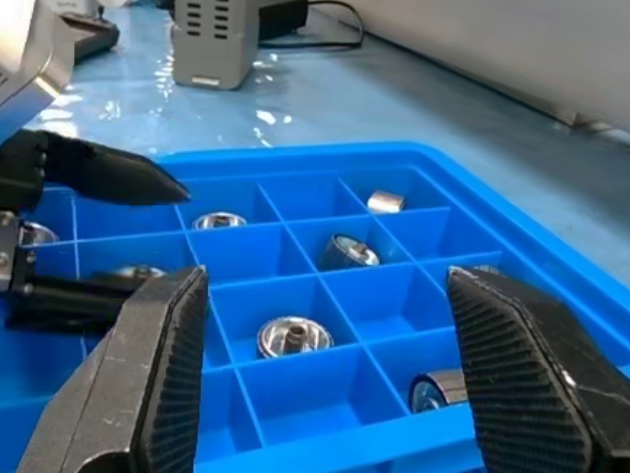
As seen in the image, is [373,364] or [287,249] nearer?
[373,364]

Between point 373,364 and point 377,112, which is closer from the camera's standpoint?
point 373,364

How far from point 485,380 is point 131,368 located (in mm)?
55

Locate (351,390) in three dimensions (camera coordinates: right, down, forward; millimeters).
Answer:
(14, 62, 231)

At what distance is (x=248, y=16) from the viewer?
1.993 feet

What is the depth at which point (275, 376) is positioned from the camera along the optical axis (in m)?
0.21

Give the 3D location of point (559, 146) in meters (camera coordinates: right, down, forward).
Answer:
(0.249, -0.092, 0.602)

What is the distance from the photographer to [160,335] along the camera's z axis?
75 millimetres

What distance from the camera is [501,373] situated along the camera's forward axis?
0.282 feet

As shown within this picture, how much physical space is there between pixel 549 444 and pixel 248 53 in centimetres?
62.4

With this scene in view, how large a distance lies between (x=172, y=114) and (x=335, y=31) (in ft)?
1.59

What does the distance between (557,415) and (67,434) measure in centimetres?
5.8

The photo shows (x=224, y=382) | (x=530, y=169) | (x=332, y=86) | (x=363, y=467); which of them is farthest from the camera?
(x=332, y=86)

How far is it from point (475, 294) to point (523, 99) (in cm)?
68.0

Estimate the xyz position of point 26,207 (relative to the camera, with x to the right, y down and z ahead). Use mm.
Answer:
(-107, -11, 201)

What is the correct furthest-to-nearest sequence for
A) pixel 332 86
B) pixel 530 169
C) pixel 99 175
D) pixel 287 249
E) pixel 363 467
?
1. pixel 332 86
2. pixel 530 169
3. pixel 287 249
4. pixel 99 175
5. pixel 363 467

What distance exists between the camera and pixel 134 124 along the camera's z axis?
507 mm

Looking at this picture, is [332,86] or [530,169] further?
[332,86]

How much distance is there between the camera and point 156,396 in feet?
0.22

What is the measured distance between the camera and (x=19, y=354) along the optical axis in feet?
0.71

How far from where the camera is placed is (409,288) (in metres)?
0.29

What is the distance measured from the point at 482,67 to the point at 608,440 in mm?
757

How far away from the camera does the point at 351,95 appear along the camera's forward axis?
66.3 centimetres
